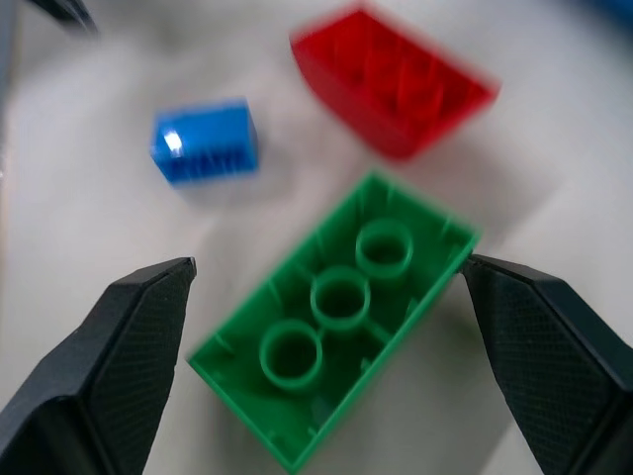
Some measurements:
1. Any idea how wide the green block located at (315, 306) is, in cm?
3.3 centimetres
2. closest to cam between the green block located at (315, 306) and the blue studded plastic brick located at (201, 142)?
the green block
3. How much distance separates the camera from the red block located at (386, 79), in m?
0.126 metres
